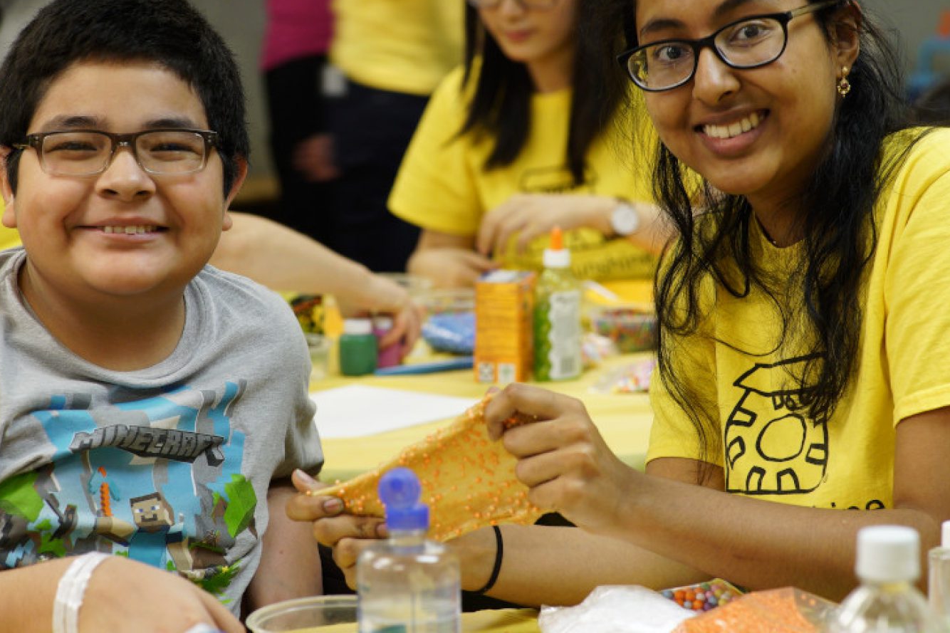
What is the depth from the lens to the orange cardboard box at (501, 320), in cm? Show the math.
Edges: (505, 269), (501, 385)
Actual span across the view ~ 21.9 cm
Apparent span = sqrt((505 - 501)**2 + (385 - 269)**2) = 116 px
Focal length ~ 1300 px
Depth = focal length * actual span / apparent span = 1300 * 21.9 / 116 = 245.4 cm
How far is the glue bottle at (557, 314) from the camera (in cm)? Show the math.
Edges: (558, 229), (557, 380)
Actual span across the view ~ 28.5 cm
Apparent span = sqrt((558 - 557)**2 + (380 - 229)**2) = 151 px
Depth = focal length * actual span / apparent span = 1300 * 28.5 / 151 = 245.4 cm
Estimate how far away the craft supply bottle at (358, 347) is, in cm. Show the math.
Edges: (358, 318), (358, 376)
Actual span across the view ~ 11.7 cm
Apparent span = 376 - 318 = 58 px
Depth = focal length * actual span / apparent span = 1300 * 11.7 / 58 = 262.2 cm
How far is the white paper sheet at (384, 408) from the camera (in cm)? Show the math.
Edges: (315, 424), (476, 401)
Actual span across the view ~ 28.8 cm
Apparent span = sqrt((476 - 315)**2 + (424 - 401)**2) = 163 px
Depth = focal length * actual span / apparent span = 1300 * 28.8 / 163 = 229.7 cm
